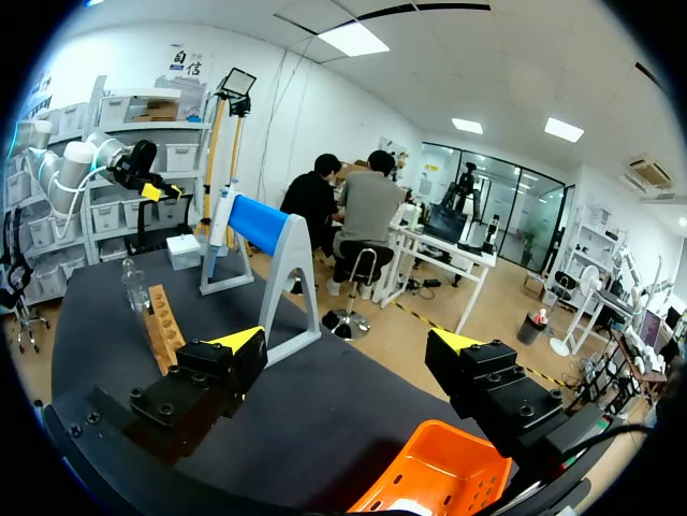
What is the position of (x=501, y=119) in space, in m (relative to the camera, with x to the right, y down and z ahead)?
(2.553, -2.184, 2.635)

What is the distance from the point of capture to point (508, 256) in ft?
14.471

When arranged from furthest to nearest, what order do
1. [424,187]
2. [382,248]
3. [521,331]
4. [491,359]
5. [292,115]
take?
[424,187], [292,115], [521,331], [382,248], [491,359]

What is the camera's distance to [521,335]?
165.0 centimetres

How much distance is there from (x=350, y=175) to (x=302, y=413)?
1.443 m

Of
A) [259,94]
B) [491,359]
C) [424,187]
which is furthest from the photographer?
[424,187]

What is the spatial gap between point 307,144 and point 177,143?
69.12 inches

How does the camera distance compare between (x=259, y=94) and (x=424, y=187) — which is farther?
(x=424, y=187)

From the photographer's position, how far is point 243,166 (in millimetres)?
2260

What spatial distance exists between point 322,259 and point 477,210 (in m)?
2.096

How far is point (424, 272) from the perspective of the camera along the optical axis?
9.731 feet

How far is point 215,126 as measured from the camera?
1.372 metres

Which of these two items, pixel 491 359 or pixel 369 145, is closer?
pixel 491 359

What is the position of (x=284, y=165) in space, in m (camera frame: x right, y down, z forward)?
(-0.814, -1.119, 2.706)

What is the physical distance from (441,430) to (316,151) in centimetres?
330.7

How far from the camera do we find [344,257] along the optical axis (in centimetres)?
137.0

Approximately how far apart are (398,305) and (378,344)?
617 mm

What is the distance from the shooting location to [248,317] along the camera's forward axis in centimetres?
47.2

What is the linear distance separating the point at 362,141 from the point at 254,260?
270.6 cm

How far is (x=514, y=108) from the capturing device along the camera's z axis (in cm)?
203.7

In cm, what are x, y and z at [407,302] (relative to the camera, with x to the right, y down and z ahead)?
(59.2, 50.7, 216.9)

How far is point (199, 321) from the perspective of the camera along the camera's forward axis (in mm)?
409
